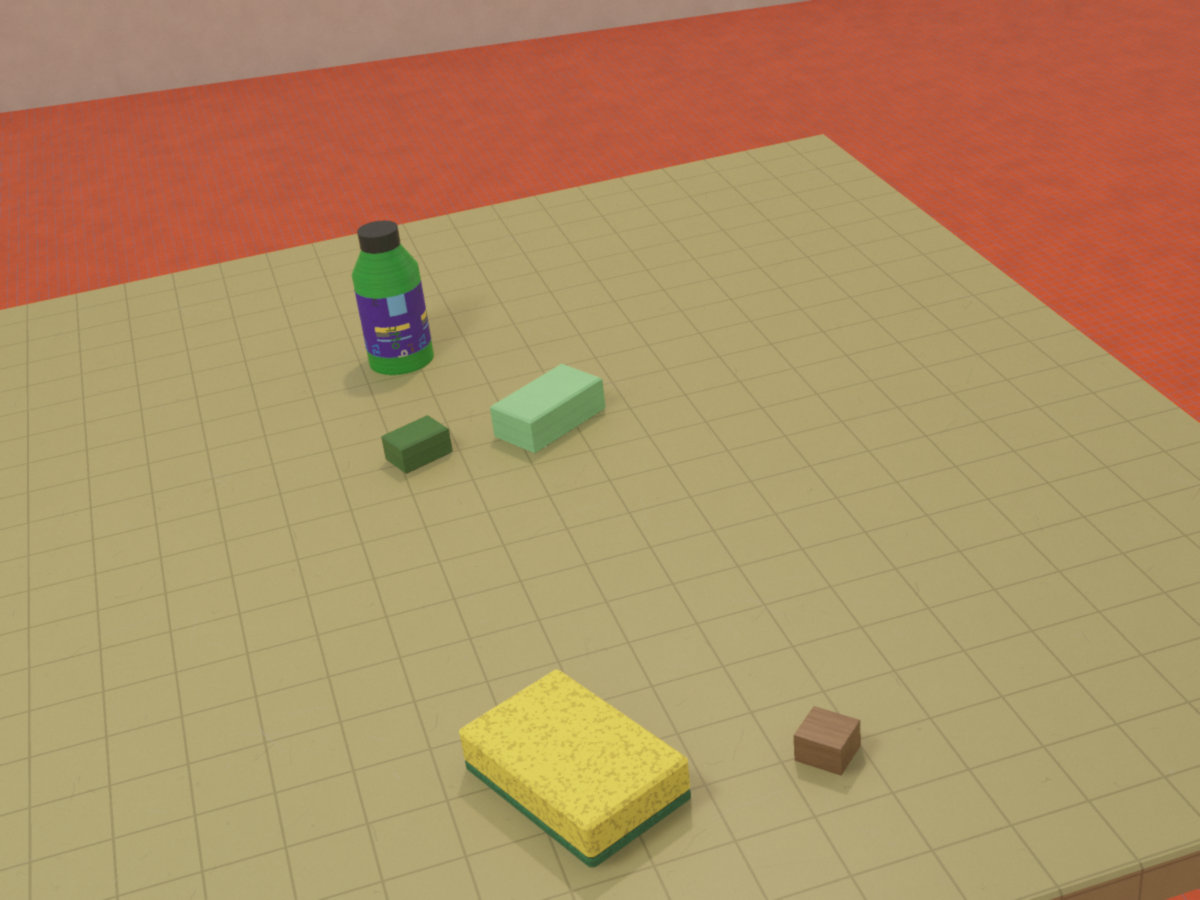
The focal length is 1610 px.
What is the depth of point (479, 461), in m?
1.09
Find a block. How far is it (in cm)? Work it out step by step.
Location: (827, 740)
Endpoints: (797, 730), (857, 749)
Size in pixels = √((857 - 797)² + (749 - 730)²) = 63 px
Actual size ≈ 3.1 cm
Depth = focal length · actual size / size in pixels = 1610 · 3.1 / 63 = 79.2 cm
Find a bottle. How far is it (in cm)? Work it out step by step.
Location: (390, 302)
Endpoints: (375, 221), (404, 373)
Size in pixels = √((404 - 375)² + (373 - 221)²) = 155 px
Actual size ≈ 11.5 cm
Depth = focal length · actual size / size in pixels = 1610 · 11.5 / 155 = 119.5 cm
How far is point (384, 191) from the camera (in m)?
3.32
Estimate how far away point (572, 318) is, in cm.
126.1
